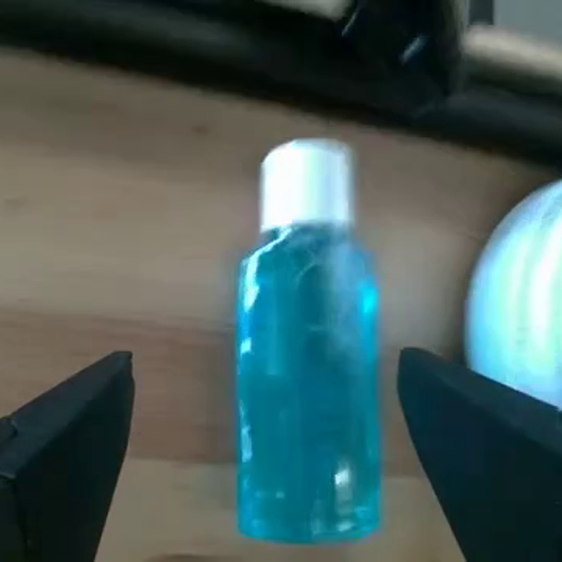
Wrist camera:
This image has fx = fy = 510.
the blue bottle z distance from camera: 10.6 cm
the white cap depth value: 10.8 cm
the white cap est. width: 2.0 cm
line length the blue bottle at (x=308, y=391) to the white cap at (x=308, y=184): 4.4 cm
